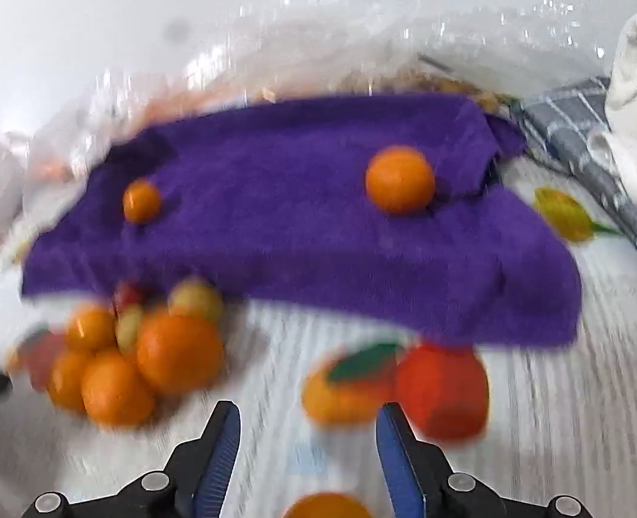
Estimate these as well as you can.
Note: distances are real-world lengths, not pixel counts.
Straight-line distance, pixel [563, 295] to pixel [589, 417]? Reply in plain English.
I get 5.8cm.
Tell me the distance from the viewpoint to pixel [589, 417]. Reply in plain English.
Close to 12.1cm.
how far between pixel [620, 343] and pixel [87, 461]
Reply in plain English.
About 28.5cm, straight-line.
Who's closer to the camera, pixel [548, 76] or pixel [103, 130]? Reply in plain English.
I'd say pixel [548, 76].
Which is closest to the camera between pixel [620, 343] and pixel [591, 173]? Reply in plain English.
Going with pixel [620, 343].
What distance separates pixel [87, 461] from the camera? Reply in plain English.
It's 14.3cm away.
